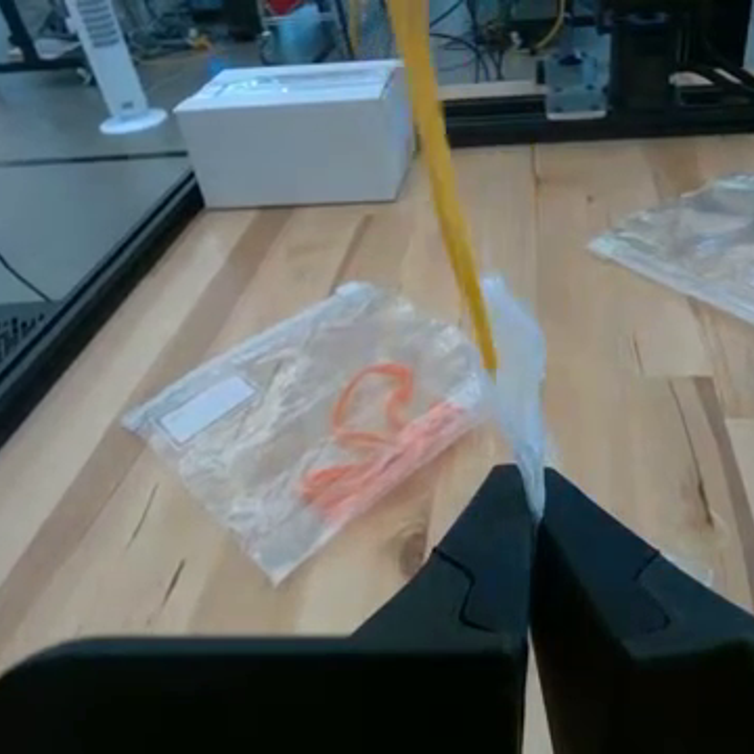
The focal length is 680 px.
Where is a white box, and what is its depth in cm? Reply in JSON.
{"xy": [298, 128], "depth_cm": 49.1}
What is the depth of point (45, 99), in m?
3.494
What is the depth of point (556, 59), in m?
0.689
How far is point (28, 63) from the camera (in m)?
3.487
